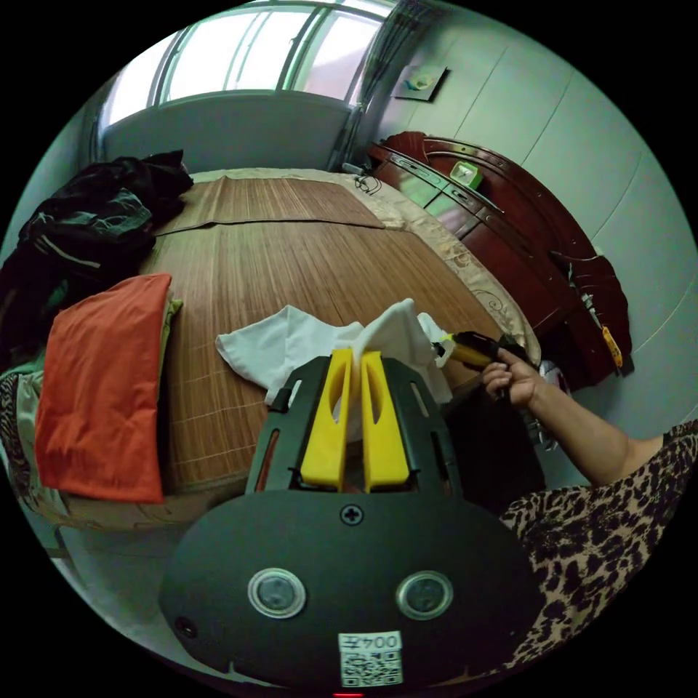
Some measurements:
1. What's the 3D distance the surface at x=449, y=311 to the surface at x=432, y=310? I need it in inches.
It comes to 4.0 inches.
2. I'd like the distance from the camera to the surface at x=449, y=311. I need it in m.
I'd estimate 0.830 metres.
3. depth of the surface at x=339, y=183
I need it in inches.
It's 55.5 inches away.
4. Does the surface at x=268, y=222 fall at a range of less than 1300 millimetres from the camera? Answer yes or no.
Yes.
